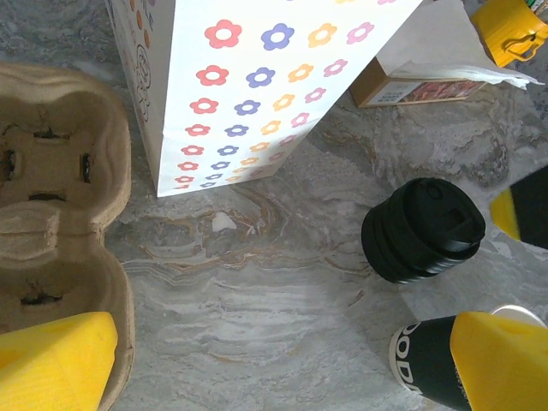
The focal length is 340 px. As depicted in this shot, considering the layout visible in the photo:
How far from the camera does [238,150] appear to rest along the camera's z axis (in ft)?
0.742

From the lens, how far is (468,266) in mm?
397

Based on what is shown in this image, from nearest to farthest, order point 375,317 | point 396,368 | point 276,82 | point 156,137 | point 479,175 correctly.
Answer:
point 276,82
point 156,137
point 396,368
point 375,317
point 479,175

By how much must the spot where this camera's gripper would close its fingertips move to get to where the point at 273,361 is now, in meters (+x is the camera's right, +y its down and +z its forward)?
(-0.005, 0.095, 0.186)

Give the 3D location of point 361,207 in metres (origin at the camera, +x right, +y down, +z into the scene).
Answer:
(0.091, 0.002, 0.365)

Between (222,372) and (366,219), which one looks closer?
(222,372)

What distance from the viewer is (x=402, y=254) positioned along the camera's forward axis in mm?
311

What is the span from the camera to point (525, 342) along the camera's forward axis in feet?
0.233

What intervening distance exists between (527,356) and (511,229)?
18.1 centimetres

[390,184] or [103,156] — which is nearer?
[103,156]

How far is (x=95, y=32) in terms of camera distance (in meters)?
0.312

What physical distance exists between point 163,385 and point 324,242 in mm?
185

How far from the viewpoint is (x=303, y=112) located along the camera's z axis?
0.215 meters

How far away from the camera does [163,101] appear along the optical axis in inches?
6.59

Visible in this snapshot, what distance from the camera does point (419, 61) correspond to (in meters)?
0.439

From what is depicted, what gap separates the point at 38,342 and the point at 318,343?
0.260 m

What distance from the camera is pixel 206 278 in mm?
280

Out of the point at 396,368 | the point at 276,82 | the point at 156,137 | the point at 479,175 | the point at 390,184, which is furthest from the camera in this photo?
the point at 479,175

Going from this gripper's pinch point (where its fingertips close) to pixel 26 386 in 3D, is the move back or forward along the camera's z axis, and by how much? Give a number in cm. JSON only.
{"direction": "back", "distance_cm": 3.0}

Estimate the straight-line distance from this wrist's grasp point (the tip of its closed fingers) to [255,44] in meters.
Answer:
0.112

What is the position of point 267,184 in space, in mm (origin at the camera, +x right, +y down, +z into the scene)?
(-10, -21, 330)

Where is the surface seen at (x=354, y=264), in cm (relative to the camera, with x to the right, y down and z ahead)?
(7.7, 5.9, 33.9)

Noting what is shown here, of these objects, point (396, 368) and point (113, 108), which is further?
point (396, 368)

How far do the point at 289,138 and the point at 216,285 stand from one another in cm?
13.6

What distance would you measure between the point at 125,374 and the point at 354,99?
36.5 cm

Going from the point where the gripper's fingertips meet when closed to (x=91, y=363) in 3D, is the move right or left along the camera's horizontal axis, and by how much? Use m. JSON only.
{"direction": "left", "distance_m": 0.048}

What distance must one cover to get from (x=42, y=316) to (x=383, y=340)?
0.281 metres
